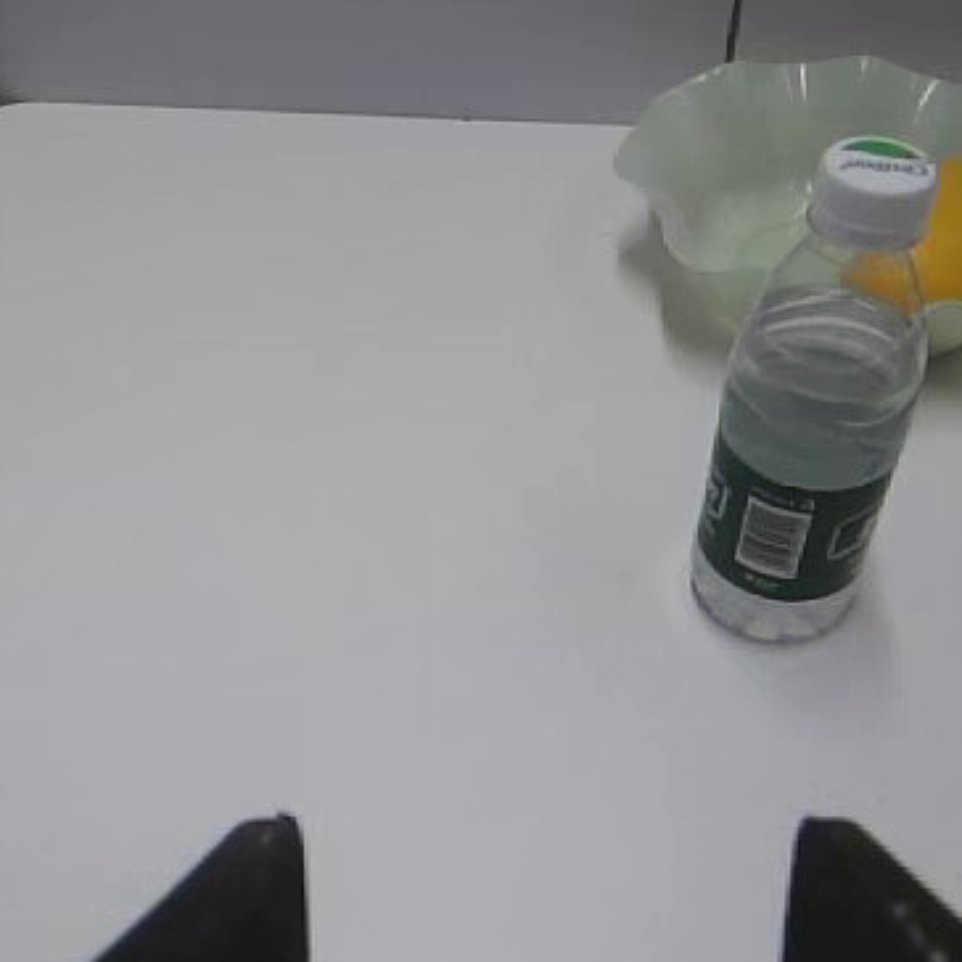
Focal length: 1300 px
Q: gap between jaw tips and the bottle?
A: 28.5 cm
